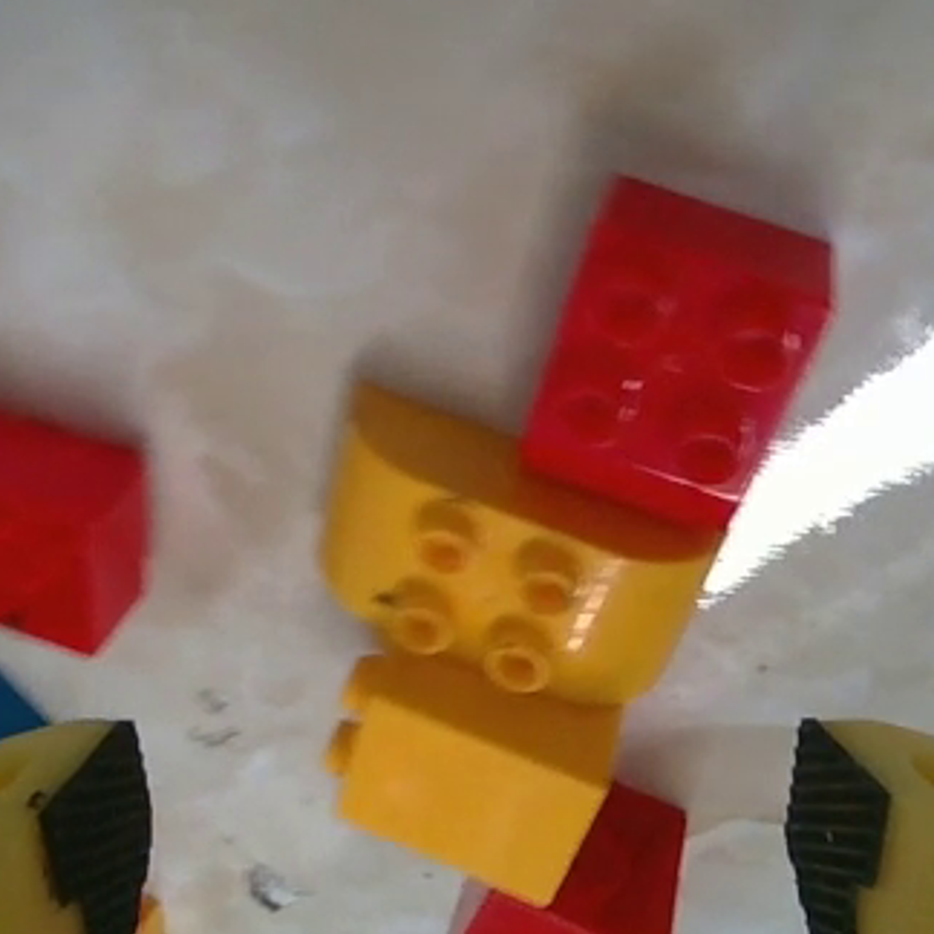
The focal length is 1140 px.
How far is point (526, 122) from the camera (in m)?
0.156
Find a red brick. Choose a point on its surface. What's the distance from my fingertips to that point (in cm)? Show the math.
Where the fingertips would meet: pixel (472, 775), depth ≈ 9.3 cm
Red brick: pixel (681, 347), depth ≈ 14.4 cm
Forward = object depth - fingertip depth = 14.4 - 9.3 = 5.1 cm
Right of the fingertips ≈ 2.7 cm
Down from the fingertips ≈ -3.5 cm
Total distance = √(forward² + right² + down²) = √(5.1² + 2.7² + (-3.5)²) = 6.7 cm
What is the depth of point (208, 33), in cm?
16.3
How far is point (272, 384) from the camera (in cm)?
18.9
